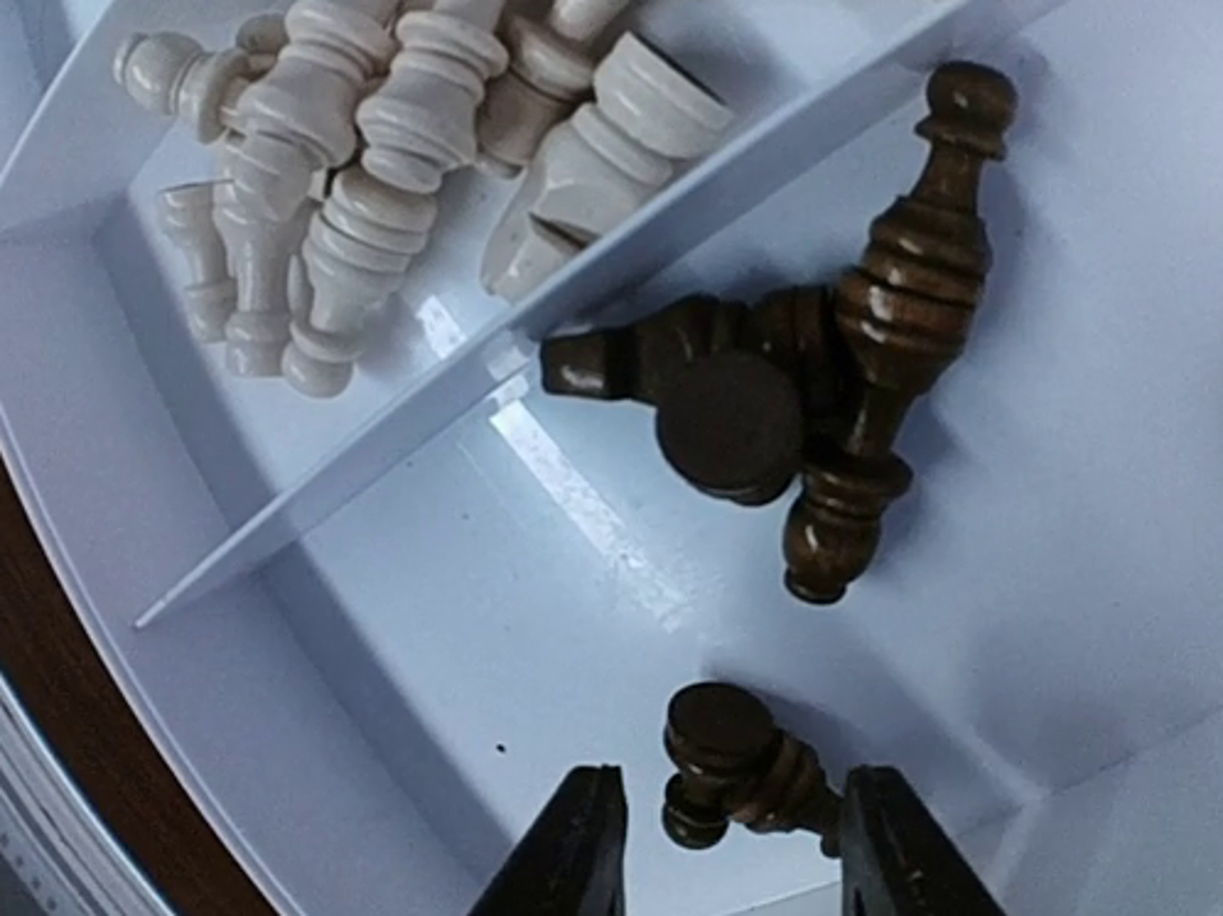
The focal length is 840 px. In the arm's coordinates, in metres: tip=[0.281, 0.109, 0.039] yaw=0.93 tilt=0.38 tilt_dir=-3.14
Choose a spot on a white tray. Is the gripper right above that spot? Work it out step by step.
White tray: at (438, 590)
Spot straight below the gripper: (759, 743)
Offset right in the image: about -0.056 m
Offset up in the image: about 0.015 m
Image right, in the arm's axes = (cos(yaw), sin(yaw)) = (cos(0.93), sin(0.93)) = (0.598, 0.802)
Image up, in the arm's axes = (-sin(yaw), cos(yaw)) = (-0.802, 0.598)
Move = offset right * image right + offset up * image up = -0.056 * (0.598, 0.802) + 0.015 * (-0.802, 0.598) = (-0.046, -0.036) m
Target = tip + move = (0.281, 0.109) + (-0.046, -0.036) = (0.235, 0.073) m
Length of the move = sqrt((-0.046)^2 + (-0.036)^2) = 0.058 m
Lined up (within 0.02 m)? 0.058 >= 0.02, so no
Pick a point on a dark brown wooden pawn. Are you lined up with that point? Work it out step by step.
Dark brown wooden pawn: at (907, 308)
Spot straight below the gripper: (759, 743)
Offset right in the image: about 0.019 m
Offset up in the image: about 0.060 m
Image right, in the arm's axes = (cos(yaw), sin(yaw)) = (cos(0.93), sin(0.93)) = (0.598, 0.802)
Image up, in the arm's axes = (-sin(yaw), cos(yaw)) = (-0.802, 0.598)
Move = offset right * image right + offset up * image up = 0.019 * (0.598, 0.802) + 0.060 * (-0.802, 0.598) = (-0.037, 0.051) m
Target = tip + move = (0.281, 0.109) + (-0.037, 0.051) = (0.244, 0.160) m
Length of the move = sqrt((-0.037)^2 + 0.051^2) = 0.063 m
Lined up (within 0.02 m)? 0.063 >= 0.02, so no
